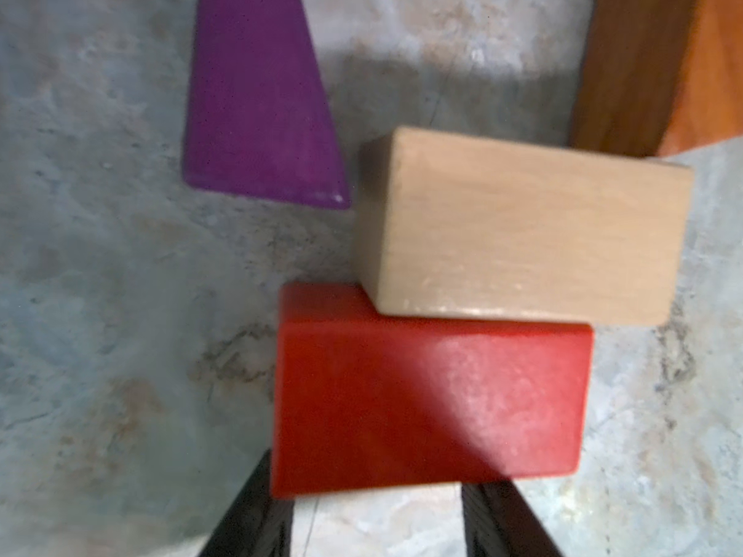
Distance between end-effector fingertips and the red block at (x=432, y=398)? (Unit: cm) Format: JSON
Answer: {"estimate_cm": 3.4}
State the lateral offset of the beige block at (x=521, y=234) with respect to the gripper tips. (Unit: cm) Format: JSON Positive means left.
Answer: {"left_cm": -2.5}
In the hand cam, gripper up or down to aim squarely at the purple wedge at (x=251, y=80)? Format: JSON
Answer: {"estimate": "up"}
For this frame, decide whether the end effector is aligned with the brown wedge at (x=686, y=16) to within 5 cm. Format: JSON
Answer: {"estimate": false}
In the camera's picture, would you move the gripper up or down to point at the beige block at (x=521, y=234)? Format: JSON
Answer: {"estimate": "up"}
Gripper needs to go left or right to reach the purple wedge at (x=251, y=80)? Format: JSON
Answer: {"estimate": "left"}
